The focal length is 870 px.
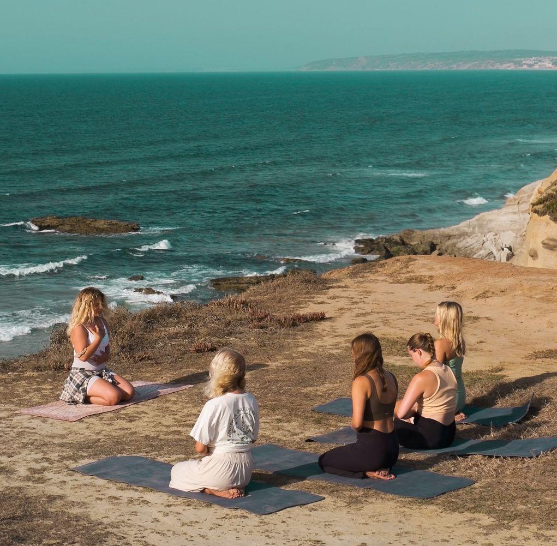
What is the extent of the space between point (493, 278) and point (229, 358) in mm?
13611

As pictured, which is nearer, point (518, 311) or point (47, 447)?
point (47, 447)

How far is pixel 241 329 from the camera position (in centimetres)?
1635

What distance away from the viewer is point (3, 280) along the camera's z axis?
3280cm

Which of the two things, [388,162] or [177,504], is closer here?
[177,504]

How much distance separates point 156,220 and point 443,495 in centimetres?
3868

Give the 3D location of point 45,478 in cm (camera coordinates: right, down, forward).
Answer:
(-236, 209, 884)

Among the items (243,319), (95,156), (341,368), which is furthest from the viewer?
(95,156)

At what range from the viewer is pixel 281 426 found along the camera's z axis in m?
10.7

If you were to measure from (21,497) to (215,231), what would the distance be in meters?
35.3

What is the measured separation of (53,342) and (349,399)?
6965 millimetres

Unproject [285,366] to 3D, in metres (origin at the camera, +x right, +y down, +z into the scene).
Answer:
(0.11, 1.49, 13.86)

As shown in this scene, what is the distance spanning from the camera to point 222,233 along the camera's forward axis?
42780 mm

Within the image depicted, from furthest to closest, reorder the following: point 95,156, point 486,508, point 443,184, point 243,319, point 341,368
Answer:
point 95,156 > point 443,184 > point 243,319 > point 341,368 > point 486,508

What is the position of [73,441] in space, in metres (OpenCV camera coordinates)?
(-2.42, 1.98, 10.29)

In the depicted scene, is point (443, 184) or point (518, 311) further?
point (443, 184)

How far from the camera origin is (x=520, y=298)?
60.7ft

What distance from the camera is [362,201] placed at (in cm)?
5163

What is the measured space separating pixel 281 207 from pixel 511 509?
42021 millimetres

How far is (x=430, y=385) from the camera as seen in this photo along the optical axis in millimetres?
9380

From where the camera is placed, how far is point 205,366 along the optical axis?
1400cm

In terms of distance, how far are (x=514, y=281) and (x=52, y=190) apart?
3822 cm

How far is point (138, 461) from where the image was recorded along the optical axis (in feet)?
30.2
